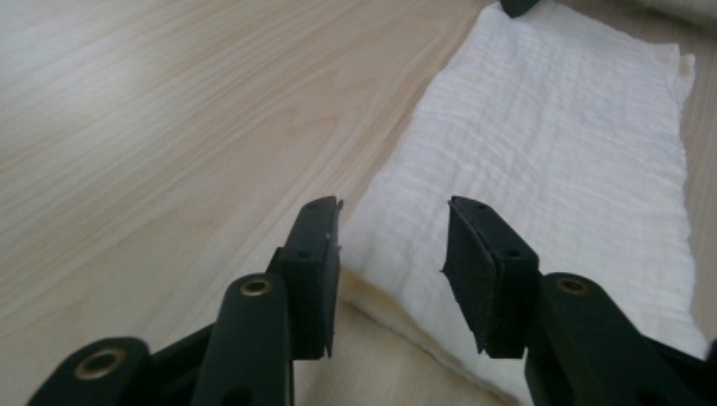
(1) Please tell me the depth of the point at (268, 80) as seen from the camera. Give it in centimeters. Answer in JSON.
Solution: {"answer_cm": 20.1}
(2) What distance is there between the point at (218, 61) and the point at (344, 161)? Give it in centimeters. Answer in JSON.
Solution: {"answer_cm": 9.5}
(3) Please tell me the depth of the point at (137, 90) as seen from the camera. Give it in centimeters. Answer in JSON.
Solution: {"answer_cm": 18.4}
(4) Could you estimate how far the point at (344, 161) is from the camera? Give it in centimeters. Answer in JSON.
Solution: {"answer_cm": 17.9}
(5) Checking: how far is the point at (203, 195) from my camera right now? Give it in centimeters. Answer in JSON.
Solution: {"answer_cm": 15.8}
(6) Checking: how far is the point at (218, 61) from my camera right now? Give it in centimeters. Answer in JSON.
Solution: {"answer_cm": 20.3}
